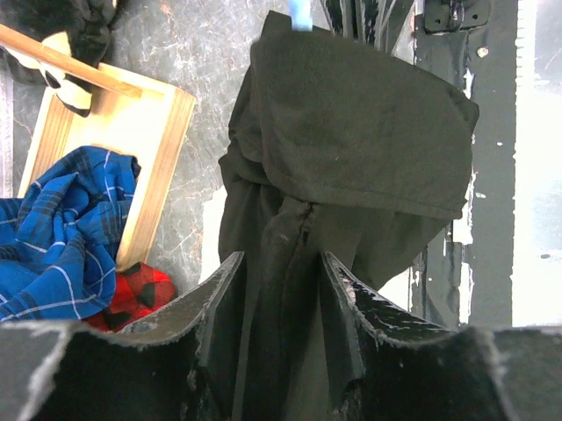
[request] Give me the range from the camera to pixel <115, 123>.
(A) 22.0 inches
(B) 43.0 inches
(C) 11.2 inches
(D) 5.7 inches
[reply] (A) 22.0 inches
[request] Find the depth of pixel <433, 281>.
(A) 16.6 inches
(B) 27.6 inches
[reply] (A) 16.6 inches
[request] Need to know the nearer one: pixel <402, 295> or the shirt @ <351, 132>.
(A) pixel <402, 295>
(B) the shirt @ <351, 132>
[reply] (B) the shirt @ <351, 132>
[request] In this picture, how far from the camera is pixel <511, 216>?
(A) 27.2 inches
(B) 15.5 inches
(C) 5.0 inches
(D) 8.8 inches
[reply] (B) 15.5 inches
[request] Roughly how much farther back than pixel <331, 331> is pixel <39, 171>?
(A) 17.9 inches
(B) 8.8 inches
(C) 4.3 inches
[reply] (A) 17.9 inches
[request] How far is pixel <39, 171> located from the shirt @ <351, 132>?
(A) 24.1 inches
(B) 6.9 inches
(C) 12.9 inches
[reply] (A) 24.1 inches
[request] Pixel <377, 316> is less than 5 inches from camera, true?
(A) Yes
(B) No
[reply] (A) Yes
